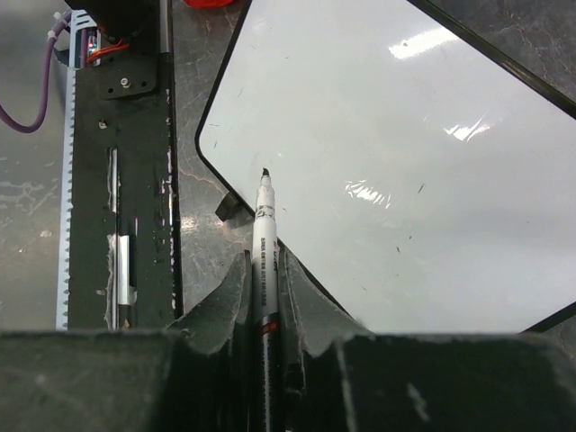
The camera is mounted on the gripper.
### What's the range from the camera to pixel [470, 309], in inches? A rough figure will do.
10

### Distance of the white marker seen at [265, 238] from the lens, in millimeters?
151

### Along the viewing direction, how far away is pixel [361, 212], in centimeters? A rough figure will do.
28

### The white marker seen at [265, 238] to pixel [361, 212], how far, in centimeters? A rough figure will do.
14

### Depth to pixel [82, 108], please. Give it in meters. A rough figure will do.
0.43

